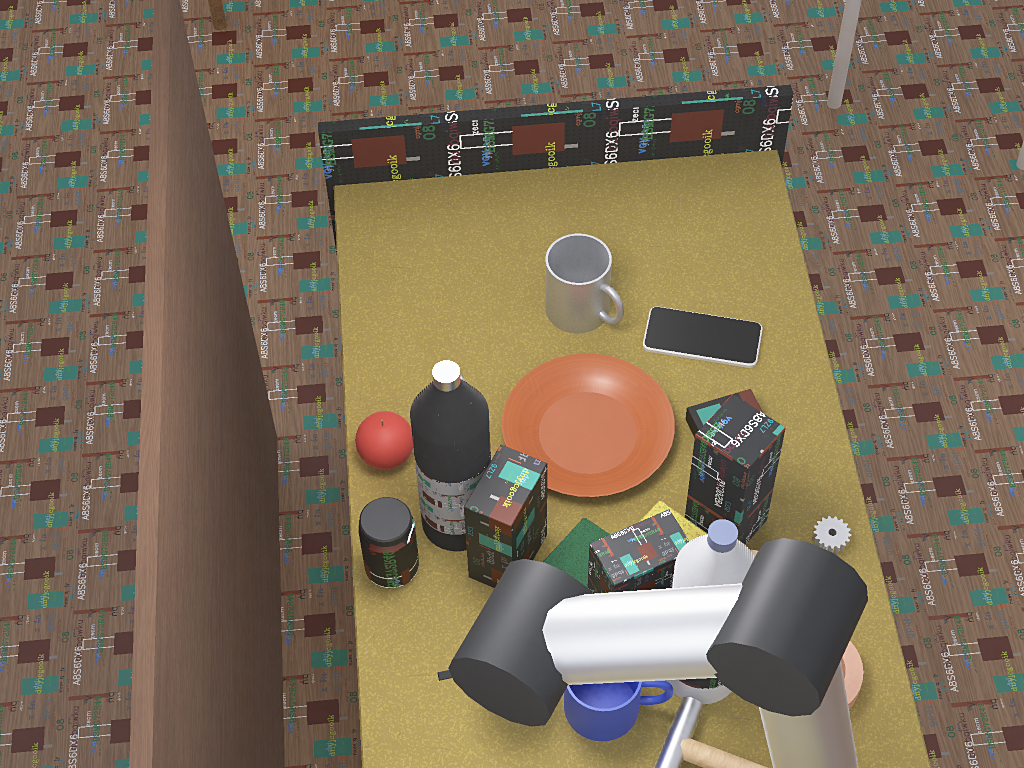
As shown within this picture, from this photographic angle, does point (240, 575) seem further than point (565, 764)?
Yes

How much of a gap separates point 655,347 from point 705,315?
8.6cm

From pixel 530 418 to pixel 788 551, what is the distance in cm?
83.6

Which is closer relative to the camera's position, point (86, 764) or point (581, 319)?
point (581, 319)

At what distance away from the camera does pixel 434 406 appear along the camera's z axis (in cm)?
191.2

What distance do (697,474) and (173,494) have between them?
60.6cm

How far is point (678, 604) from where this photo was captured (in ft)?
4.689

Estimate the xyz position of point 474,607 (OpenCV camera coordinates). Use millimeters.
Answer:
(-44, 264, 2074)

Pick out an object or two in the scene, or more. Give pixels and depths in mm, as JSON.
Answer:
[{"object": "phone", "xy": [702, 337], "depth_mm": 2289}, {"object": "box", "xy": [734, 468], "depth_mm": 1960}]

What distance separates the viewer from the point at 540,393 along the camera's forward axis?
2.237m

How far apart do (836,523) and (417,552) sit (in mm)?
505

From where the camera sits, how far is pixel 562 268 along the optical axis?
231.6cm

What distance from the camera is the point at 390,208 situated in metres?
2.436

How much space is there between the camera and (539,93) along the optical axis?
345.7 cm

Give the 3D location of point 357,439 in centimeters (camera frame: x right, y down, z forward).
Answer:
(-19.0, 6.8, 215.7)

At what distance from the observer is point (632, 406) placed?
223.0 cm

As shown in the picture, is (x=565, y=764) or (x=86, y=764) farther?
(x=86, y=764)

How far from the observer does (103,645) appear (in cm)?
277.1
